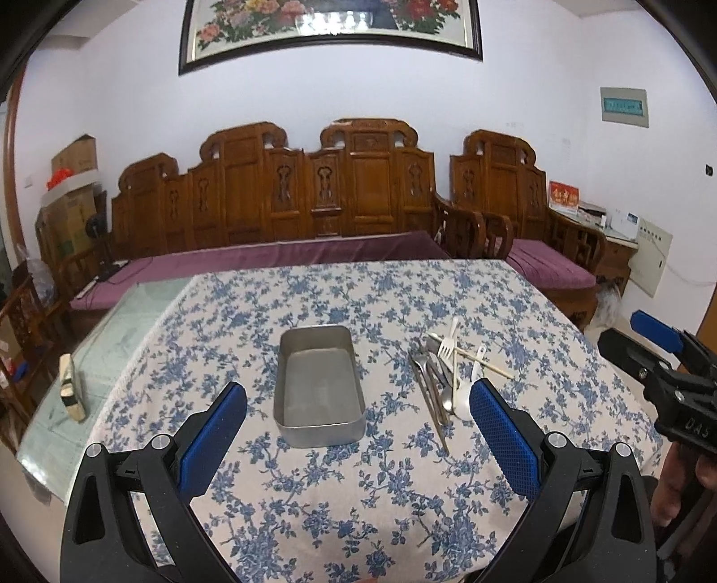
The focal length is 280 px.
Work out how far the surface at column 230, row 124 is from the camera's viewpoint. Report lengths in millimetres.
about 1183 millimetres

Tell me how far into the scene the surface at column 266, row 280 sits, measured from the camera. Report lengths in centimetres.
about 76.0 centimetres

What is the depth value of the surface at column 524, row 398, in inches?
about 15.3 inches

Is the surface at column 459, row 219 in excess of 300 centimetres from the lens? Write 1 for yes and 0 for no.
0

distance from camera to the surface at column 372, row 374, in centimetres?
about 45.9 centimetres

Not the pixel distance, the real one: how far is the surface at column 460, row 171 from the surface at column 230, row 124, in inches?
about 52.6 inches

